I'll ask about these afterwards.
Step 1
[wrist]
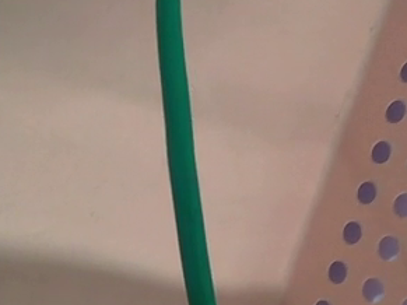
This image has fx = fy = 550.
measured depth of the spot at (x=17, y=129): 6 in
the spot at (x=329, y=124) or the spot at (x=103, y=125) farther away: The spot at (x=329, y=124)
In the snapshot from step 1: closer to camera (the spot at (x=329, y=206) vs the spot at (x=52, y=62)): The spot at (x=52, y=62)
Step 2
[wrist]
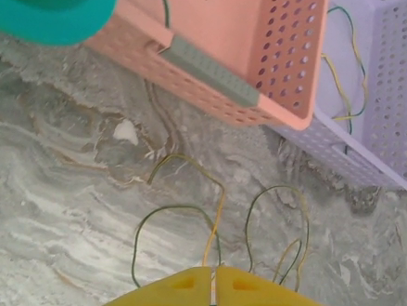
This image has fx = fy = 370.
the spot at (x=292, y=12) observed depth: 14 in
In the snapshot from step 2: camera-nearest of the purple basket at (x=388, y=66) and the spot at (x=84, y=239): The spot at (x=84, y=239)
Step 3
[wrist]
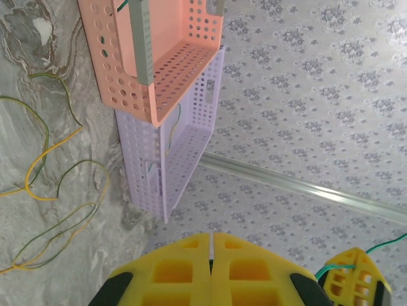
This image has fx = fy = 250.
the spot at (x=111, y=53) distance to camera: 10 in
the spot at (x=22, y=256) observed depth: 11 in
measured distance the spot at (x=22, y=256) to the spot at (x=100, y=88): 8 in
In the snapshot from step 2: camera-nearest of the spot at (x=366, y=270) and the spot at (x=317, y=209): The spot at (x=317, y=209)
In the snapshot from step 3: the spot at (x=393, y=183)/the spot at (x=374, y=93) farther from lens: The spot at (x=393, y=183)
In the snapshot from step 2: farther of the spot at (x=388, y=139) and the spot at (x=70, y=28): The spot at (x=388, y=139)
